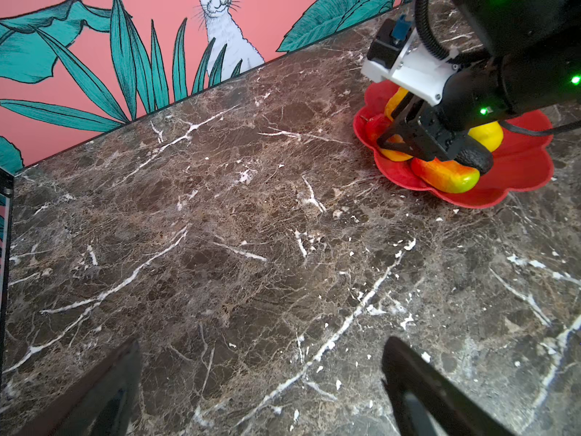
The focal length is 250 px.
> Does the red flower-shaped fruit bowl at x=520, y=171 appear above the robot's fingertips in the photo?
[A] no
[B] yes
[B]
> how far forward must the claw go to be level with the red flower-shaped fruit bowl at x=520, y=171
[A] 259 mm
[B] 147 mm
[A]
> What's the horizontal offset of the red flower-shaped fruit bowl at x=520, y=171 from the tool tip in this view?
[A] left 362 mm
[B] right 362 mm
[B]
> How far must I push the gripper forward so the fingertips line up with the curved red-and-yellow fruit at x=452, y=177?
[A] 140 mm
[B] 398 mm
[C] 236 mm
[C]
